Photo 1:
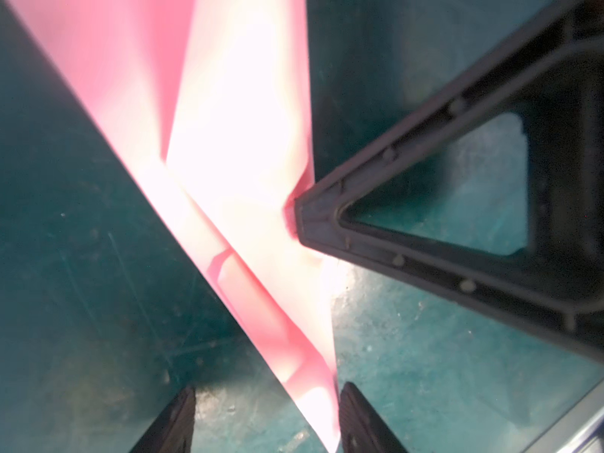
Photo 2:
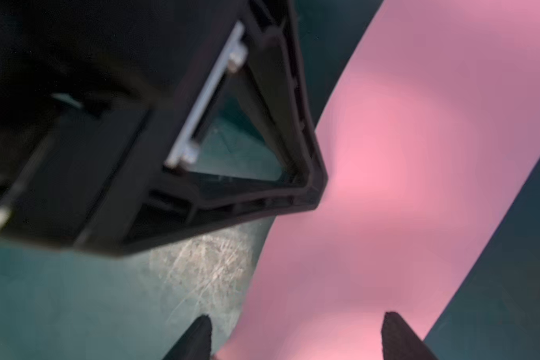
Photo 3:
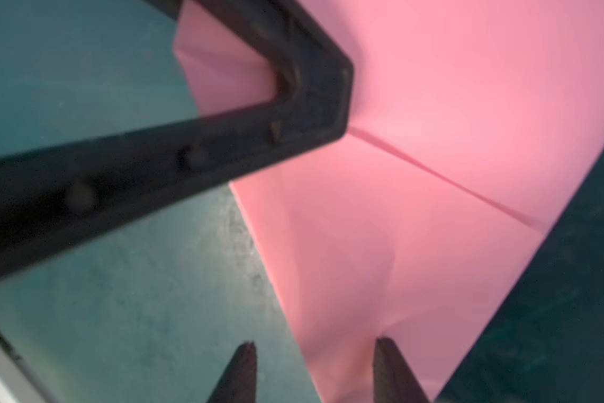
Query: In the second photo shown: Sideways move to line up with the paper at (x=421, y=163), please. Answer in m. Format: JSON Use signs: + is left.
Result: {"left_m": -0.066}
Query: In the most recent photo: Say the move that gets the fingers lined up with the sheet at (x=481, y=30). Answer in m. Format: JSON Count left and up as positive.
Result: {"left_m": -0.043, "up_m": 0.075}
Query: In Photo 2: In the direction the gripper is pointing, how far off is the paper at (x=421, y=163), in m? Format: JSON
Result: {"estimate_m": 0.056}
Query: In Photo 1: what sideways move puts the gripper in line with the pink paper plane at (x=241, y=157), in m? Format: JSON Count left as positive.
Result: {"left_m": 0.007}
